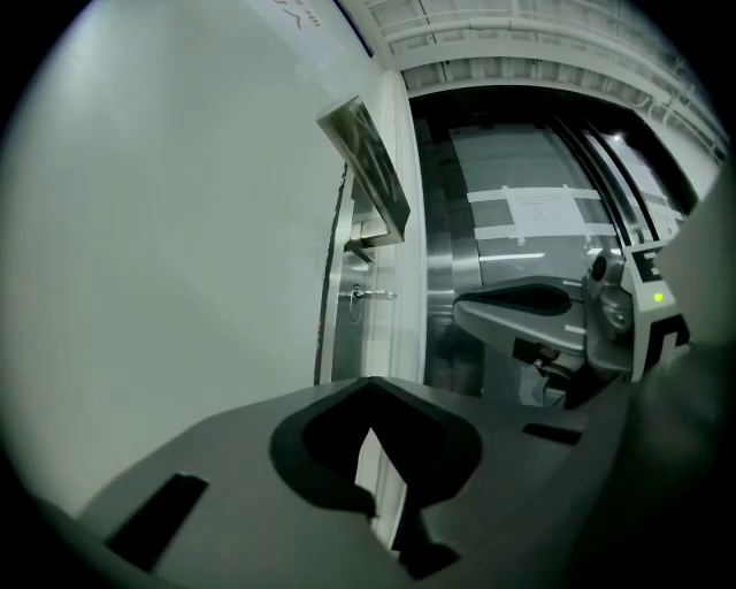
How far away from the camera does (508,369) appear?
44.9cm

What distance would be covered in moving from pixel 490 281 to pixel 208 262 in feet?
2.233

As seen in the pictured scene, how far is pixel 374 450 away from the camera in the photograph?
0.564 ft

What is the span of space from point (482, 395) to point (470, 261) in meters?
0.460

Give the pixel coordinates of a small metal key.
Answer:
(372, 293)

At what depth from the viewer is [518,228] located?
0.509m

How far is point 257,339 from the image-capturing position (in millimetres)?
91

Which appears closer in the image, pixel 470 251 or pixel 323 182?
pixel 323 182

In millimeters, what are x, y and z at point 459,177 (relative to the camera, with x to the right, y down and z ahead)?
(413, -523, 644)

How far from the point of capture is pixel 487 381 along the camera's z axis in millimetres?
468

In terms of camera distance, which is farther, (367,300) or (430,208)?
(430,208)

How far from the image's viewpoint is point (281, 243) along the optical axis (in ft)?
0.357

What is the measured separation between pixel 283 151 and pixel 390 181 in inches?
3.39

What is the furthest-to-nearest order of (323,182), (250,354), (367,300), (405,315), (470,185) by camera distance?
(470,185) → (405,315) → (367,300) → (323,182) → (250,354)

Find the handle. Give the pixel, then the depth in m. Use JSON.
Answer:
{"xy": [369, 173], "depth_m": 0.097}

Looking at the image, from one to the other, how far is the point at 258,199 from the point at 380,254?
0.508 feet

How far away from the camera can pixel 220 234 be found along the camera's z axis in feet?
0.237

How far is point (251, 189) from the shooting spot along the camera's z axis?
0.281 ft

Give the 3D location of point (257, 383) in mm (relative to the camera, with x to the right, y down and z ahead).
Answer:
(-66, 54, 87)
